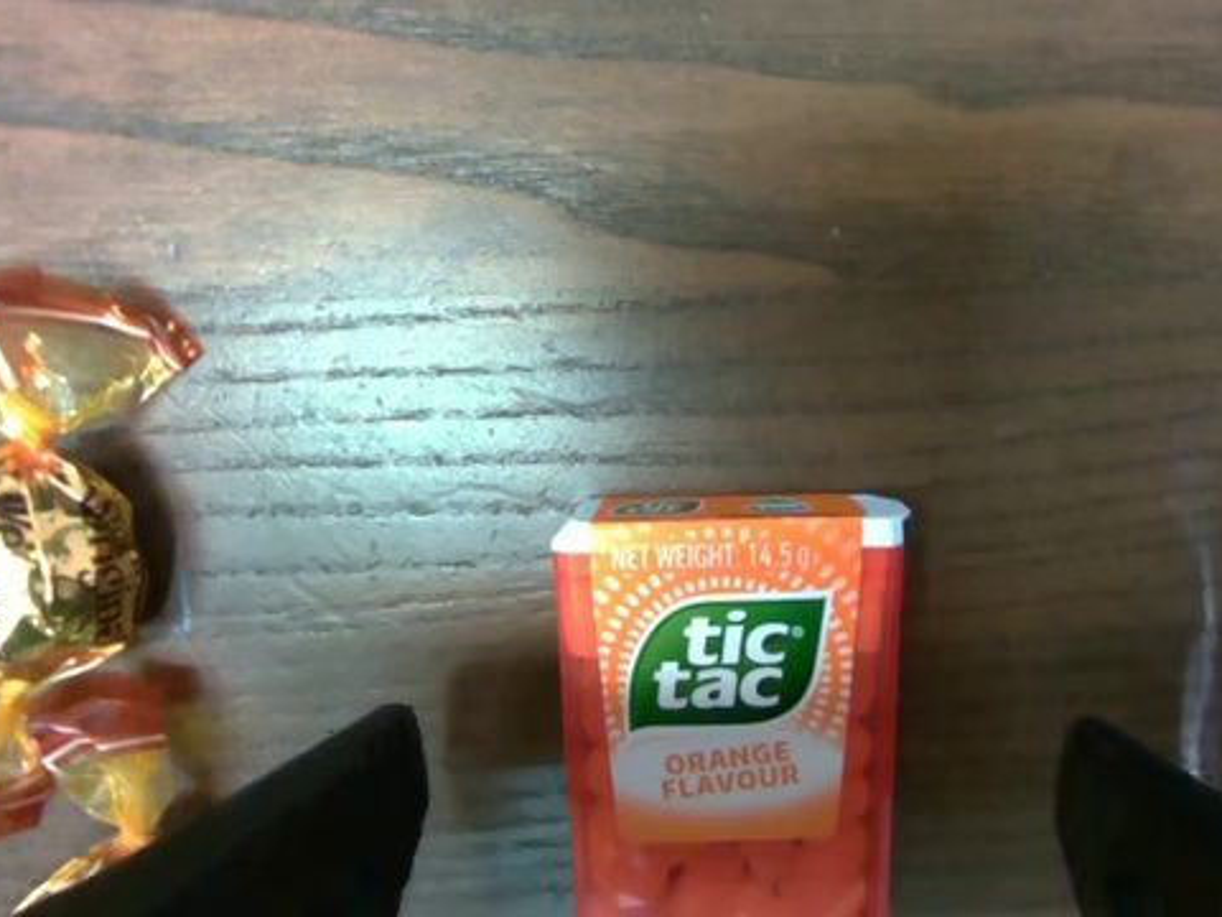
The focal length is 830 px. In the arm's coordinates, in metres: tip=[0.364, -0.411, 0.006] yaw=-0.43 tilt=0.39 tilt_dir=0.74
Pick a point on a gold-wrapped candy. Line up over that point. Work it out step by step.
Gold-wrapped candy: pixel (29, 561)
Spot straight below the gripper: (725, 766)
Error right in the image ≈ -0.076 m
Error up in the image ≈ 0.024 m
Image right, in the arm's axes = (cos(yaw), sin(yaw)) = (cos(-0.43), sin(-0.43)) = (0.909, -0.417)
Image up, in the arm's axes = (-sin(yaw), cos(yaw)) = (0.417, 0.909)
Move = error right × image right + error up × image up = -0.076 × (0.909, -0.417) + 0.024 × (0.417, 0.909) = (-0.059, 0.054) m
New position = tip + move = (0.364, -0.411) + (-0.059, 0.054) = (0.305, -0.357) m
Distance to move = √((-0.059)² + 0.054²) = 0.080 m
Lined up before moving (within 0.02 m)? 0.080 ≥ 0.02, so no
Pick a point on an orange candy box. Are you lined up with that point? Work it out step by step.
Orange candy box: pixel (729, 742)
Spot straight below the gripper: (725, 766)
Error right in the image ≈ 0.000 m
Error up in the image ≈ 0.005 m
Image right, in the arm's axes = (cos(yaw), sin(yaw)) = (cos(-0.43), sin(-0.43)) = (0.909, -0.417)
Image up, in the arm's axes = (-sin(yaw), cos(yaw)) = (0.417, 0.909)
Move = error right × image right + error up × image up = 0.000 × (0.909, -0.417) + 0.005 × (0.417, 0.909) = (0.002, 0.005) m
New position = tip + move = (0.364, -0.411) + (0.002, 0.005) = (0.366, -0.406) m
Distance to move = √(0.002² + 0.005²) = 0.005 m
Lined up (within 0.02 m)? 0.005 < 0.02, so yes
